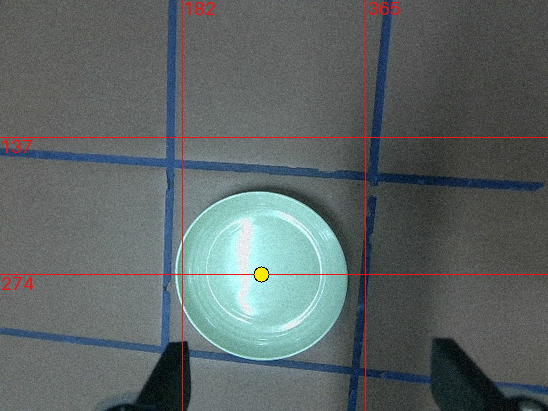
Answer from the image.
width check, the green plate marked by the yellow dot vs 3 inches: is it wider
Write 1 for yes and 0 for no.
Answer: 1
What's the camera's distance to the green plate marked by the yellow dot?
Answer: 19.1 inches
